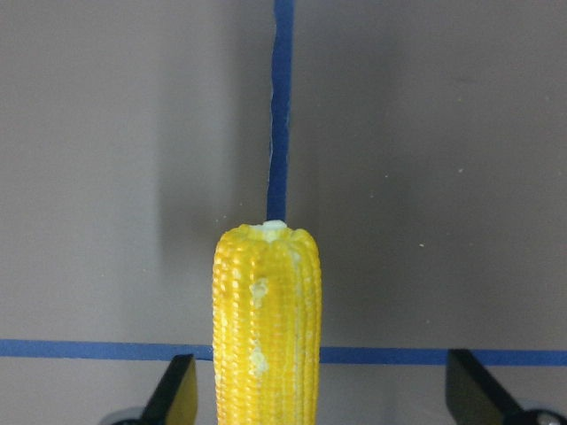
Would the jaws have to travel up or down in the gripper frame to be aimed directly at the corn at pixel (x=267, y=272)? Go up.
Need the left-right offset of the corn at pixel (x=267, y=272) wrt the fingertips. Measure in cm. It's 2.0 cm left.
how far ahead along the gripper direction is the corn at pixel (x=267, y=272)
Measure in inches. I'd say 0.6 in.
